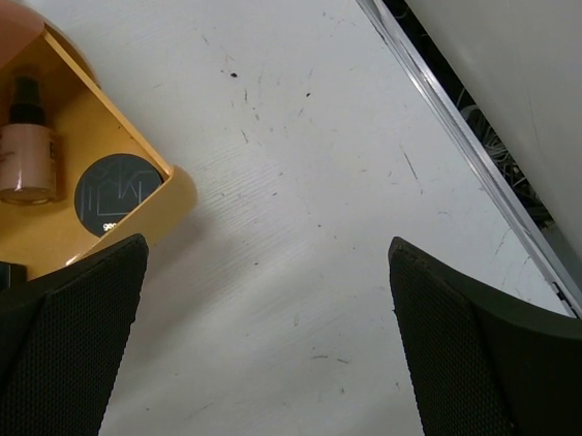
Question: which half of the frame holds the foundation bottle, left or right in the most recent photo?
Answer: left

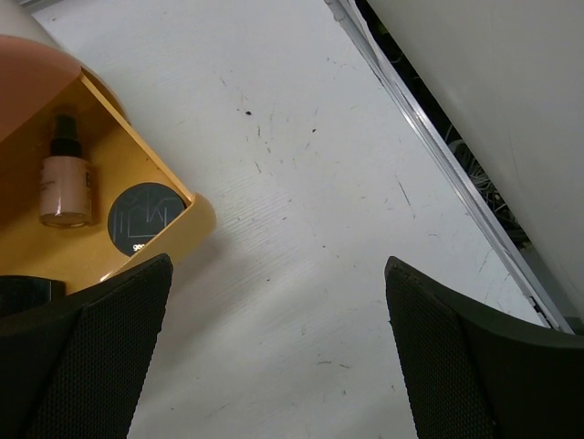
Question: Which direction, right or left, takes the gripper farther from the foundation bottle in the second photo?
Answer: right

